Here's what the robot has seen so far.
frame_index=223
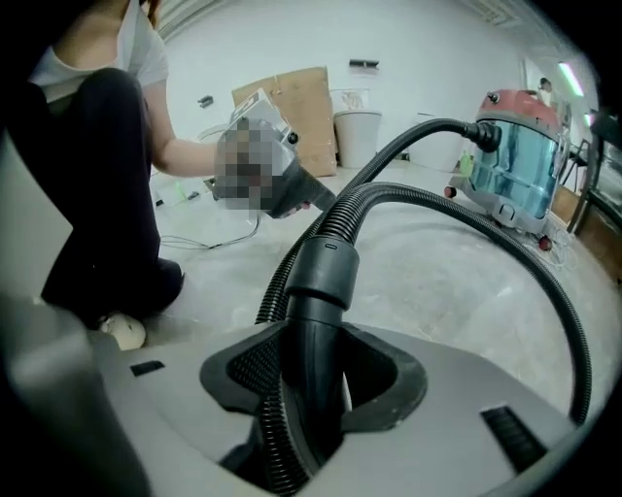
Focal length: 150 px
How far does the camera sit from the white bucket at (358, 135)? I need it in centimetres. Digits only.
85.9
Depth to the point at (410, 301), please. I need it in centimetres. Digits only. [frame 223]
19.5
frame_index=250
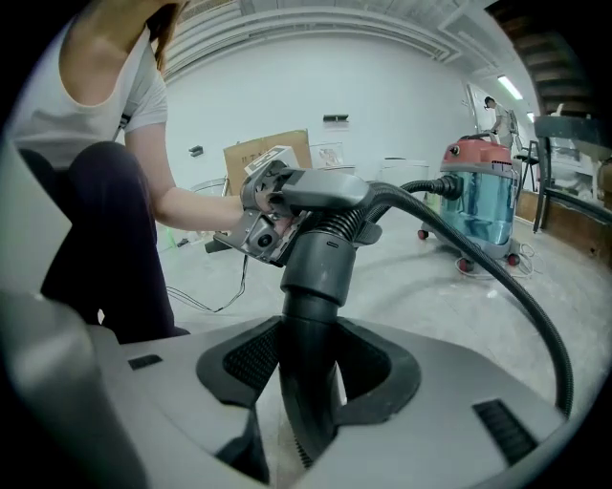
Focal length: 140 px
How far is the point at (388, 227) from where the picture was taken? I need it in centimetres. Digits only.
80.6
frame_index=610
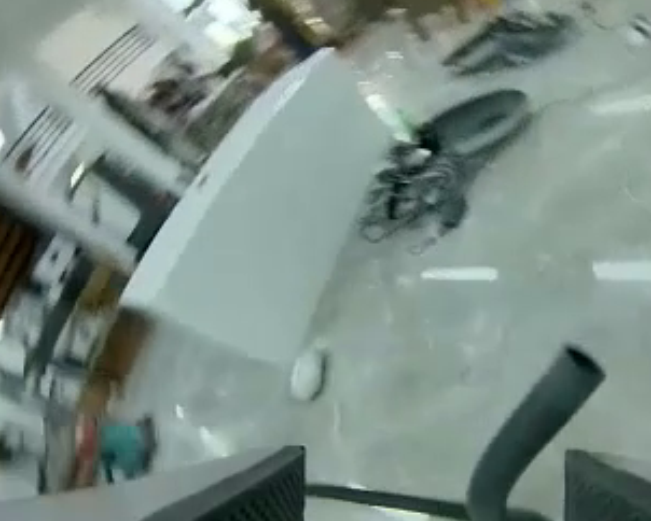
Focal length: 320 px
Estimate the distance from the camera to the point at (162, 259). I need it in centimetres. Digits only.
128.8
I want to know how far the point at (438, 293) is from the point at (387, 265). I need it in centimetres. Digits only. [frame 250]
19.5
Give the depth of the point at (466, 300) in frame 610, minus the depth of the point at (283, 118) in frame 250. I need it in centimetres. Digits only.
-50.5
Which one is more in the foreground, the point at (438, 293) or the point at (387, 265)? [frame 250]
point at (438, 293)
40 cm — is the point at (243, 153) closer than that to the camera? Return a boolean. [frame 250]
false
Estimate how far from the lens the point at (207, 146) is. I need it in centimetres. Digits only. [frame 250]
143.3
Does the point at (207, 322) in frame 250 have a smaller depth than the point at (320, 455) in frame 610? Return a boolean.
true
